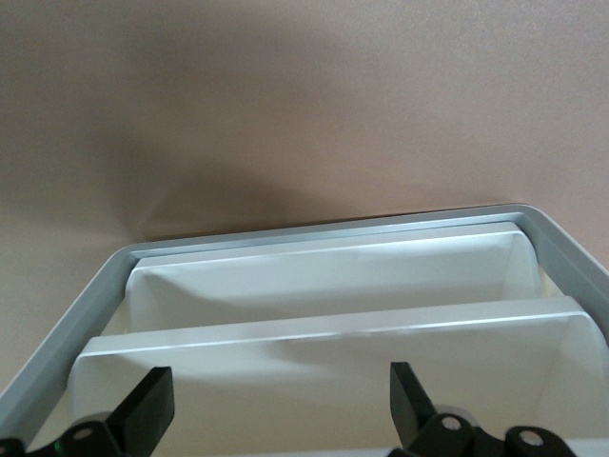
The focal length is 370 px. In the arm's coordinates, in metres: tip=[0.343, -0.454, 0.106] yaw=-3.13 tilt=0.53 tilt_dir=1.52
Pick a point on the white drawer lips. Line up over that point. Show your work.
White drawer lips: pixel (332, 333)
Going straight down, the gripper lands at: (286, 347)
Offset right in the image: about 0.022 m
Offset up in the image: about 0.009 m
Image right, in the arm's axes = (cos(yaw), sin(yaw)) = (cos(-3.13), sin(-3.13)) = (-1.000, -0.012)
Image up, in the arm's axes = (-sin(yaw), cos(yaw)) = (0.012, -1.000)
Move = offset right * image right + offset up * image up = 0.022 * (-1.000, -0.012) + 0.009 * (0.012, -1.000) = (-0.022, -0.009) m
New position = tip + move = (0.343, -0.454) + (-0.022, -0.009) = (0.321, -0.463) m
Length of the move = sqrt((-0.022)^2 + (-0.009)^2) = 0.024 m
Lined up before moving (within 0.02 m)? 0.024 >= 0.02, so no
